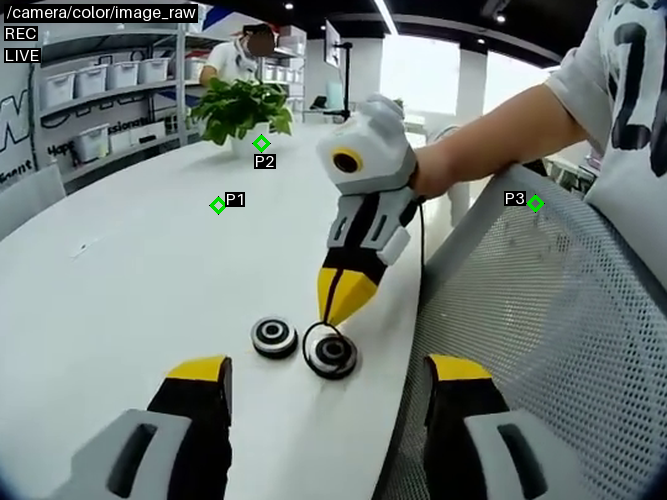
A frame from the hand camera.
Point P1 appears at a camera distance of 20.1 in.
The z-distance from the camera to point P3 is 7.9 in.
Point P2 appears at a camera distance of 33.1 in.
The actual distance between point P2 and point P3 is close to 33.4 in.
